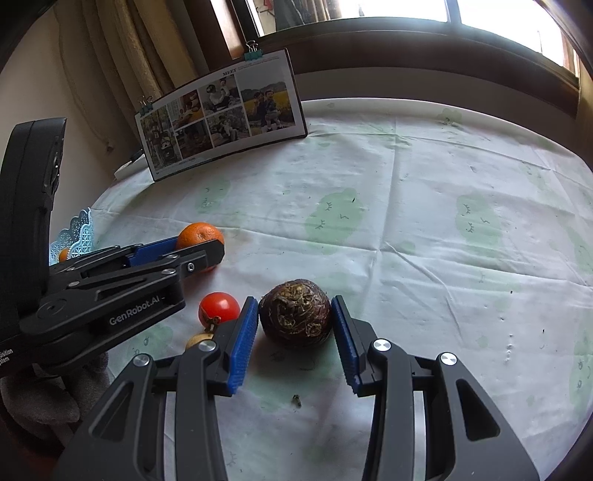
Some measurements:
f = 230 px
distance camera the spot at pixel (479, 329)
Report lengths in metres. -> 0.093
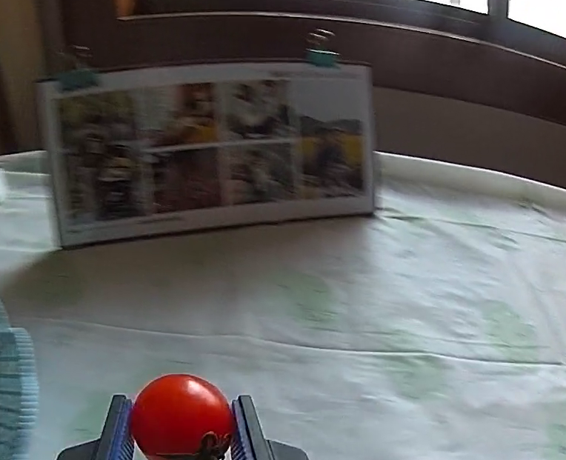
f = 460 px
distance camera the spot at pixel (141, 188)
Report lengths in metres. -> 0.360
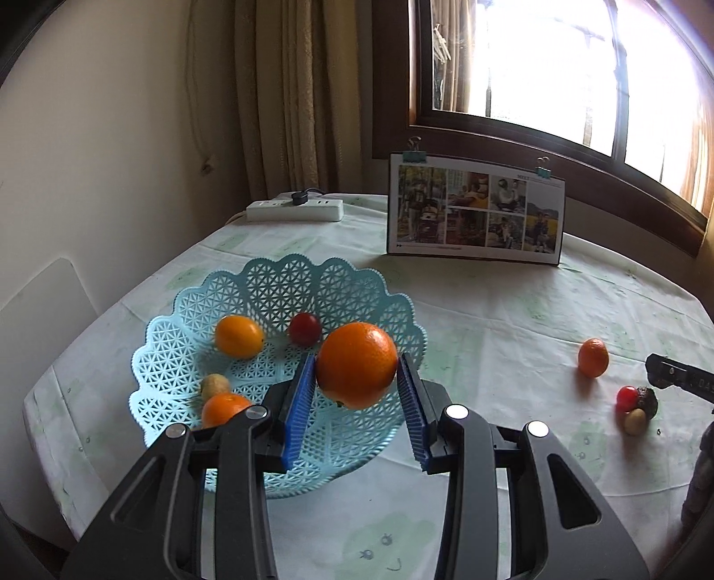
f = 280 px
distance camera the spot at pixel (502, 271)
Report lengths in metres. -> 0.347
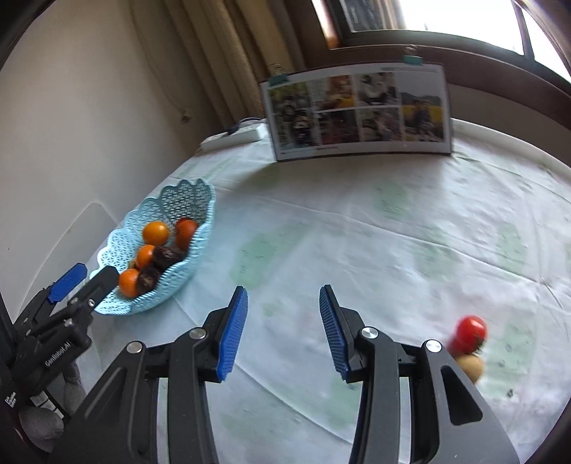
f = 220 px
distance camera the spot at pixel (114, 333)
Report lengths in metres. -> 0.206
